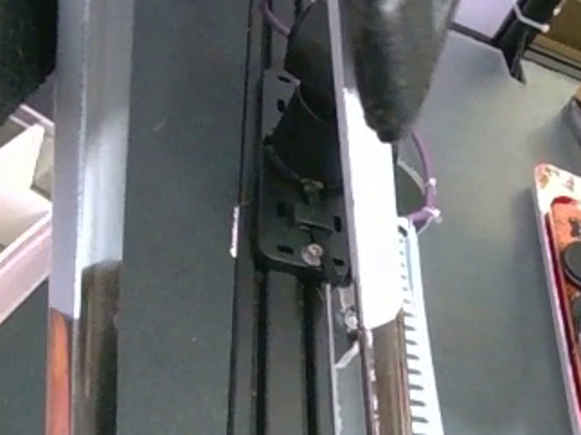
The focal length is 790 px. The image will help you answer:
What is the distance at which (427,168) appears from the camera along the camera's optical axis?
0.616 meters

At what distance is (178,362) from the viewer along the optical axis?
0.428 m

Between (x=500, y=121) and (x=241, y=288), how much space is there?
14.41 inches

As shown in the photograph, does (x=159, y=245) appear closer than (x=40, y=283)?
No

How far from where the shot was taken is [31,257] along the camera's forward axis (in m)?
0.401

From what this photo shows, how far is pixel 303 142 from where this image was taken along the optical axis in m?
0.533

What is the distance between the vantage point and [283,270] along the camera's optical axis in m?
0.497

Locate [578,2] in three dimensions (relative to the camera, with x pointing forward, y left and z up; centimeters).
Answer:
(290.0, -112.1, 83.8)

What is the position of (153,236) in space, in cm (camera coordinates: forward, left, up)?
(48.1, 7.9, -1.1)

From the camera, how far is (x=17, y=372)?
39.3cm

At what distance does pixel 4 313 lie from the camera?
1.330 ft

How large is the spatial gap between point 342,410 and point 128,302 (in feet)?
0.430

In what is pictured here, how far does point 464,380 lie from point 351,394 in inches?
3.32

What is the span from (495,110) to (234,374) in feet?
1.396

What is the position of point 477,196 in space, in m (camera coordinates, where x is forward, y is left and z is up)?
(0.630, -0.154, 0.017)

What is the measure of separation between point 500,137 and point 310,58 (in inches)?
10.51

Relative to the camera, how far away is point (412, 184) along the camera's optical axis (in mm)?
600

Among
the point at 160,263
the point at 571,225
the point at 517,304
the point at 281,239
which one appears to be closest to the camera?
the point at 160,263

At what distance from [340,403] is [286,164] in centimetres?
17.3

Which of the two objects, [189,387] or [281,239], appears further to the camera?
[281,239]

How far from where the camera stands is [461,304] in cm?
53.5

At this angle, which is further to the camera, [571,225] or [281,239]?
[571,225]

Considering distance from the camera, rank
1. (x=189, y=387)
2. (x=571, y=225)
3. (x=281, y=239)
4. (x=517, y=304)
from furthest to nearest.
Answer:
(x=571, y=225)
(x=517, y=304)
(x=281, y=239)
(x=189, y=387)
